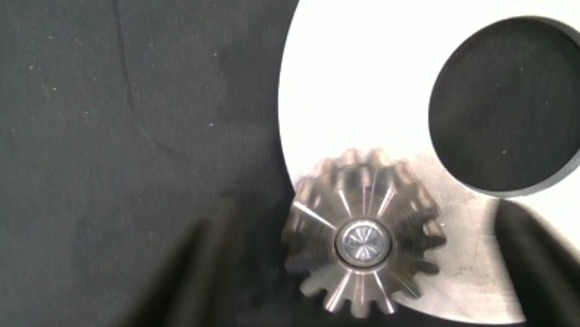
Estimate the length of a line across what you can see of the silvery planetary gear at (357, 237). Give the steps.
True size ~ 3.7 cm
Endpoints: (302, 273), (427, 192)
Apparent size = sqrt((427 - 302)**2 + (273 - 192)**2) = 149 px
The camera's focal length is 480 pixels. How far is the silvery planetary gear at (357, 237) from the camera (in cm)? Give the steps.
Distance = focal length * true size / apparent size = 480 * 3.7 / 149 = 11.9 cm
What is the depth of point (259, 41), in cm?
14.0
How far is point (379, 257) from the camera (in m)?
0.12
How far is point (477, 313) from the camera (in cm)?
15.7
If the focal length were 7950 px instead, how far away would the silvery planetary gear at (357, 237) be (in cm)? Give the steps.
Distance = focal length * true size / apparent size = 7950 * 3.7 / 149 = 197.4 cm
